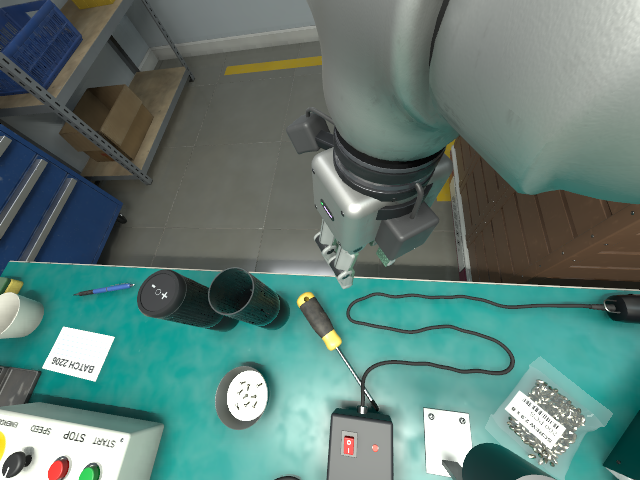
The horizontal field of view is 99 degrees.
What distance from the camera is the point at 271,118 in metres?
1.784

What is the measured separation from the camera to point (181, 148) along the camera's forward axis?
181.2 cm

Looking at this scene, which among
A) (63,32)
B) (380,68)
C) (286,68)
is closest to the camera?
(380,68)

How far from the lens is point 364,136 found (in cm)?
11.8

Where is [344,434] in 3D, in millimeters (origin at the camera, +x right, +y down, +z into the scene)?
(31, 247, 345)

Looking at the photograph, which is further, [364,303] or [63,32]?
[63,32]

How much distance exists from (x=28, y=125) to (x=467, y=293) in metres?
2.201

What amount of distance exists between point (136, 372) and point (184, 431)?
0.458ft

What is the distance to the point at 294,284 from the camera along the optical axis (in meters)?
0.497

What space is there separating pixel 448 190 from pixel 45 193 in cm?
182.2

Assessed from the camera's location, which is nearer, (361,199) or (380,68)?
(380,68)

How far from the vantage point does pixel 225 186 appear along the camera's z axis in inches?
63.40

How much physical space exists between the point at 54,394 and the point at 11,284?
10.84 inches

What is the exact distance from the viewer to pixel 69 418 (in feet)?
1.342

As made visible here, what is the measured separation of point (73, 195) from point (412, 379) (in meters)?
1.604

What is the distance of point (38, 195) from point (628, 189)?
5.417ft

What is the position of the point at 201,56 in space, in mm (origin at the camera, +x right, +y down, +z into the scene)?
(-972, -1505, 2228)

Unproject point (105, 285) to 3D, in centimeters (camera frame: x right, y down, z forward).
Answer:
(-44.7, 9.5, 56.6)

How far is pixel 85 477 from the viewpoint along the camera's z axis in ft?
1.143

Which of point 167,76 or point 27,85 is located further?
point 167,76

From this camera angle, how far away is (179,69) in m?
2.023

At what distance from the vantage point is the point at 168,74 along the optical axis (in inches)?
79.55

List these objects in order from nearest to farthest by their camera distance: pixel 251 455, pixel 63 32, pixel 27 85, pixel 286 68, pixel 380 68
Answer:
pixel 380 68 → pixel 251 455 → pixel 27 85 → pixel 63 32 → pixel 286 68
